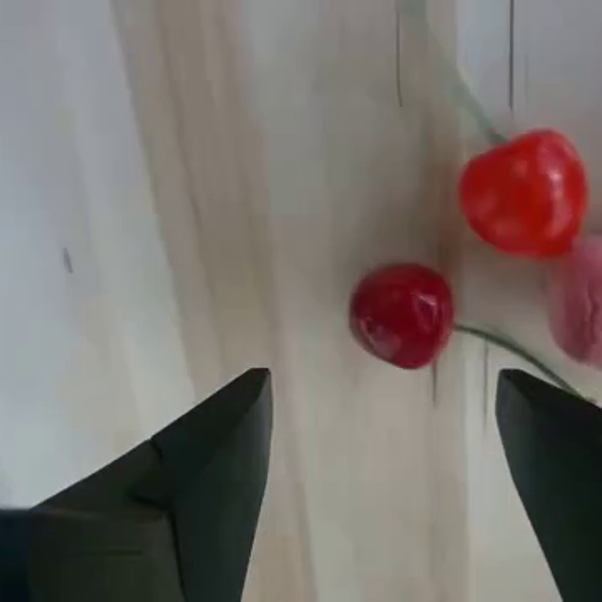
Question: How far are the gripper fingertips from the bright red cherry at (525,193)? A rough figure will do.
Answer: 5 centimetres.

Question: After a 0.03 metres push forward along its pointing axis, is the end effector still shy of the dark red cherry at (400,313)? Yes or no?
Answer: No.

